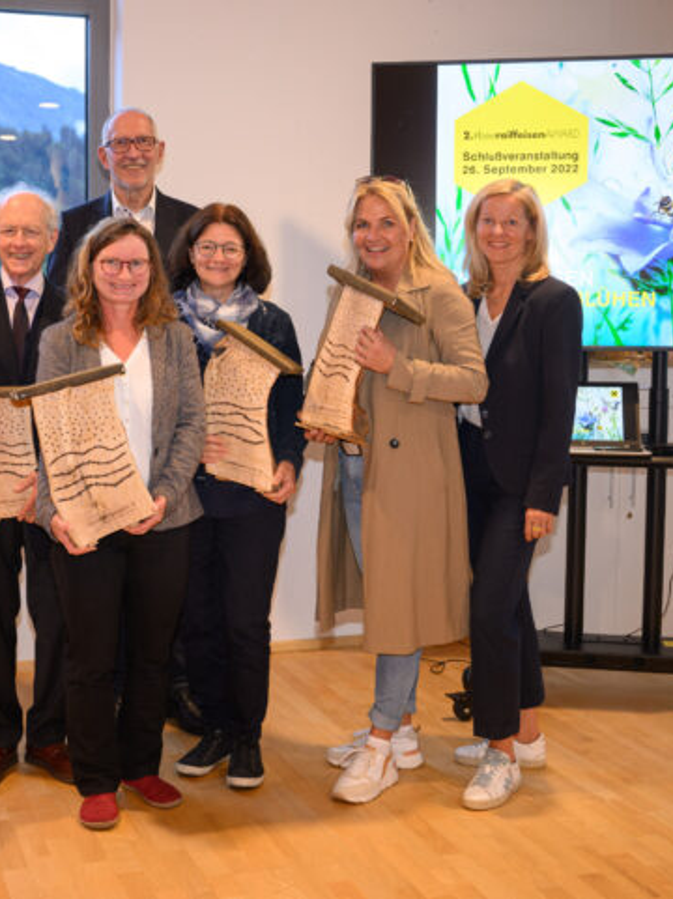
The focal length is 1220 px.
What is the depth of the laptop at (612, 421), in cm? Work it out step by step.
Endpoints: (573, 417), (639, 417)
Real size ~ 21.4 cm
Apparent size = 639 - 573 = 66 px
Depth = focal length * real size / apparent size = 1220 * 21.4 / 66 = 395.6 cm
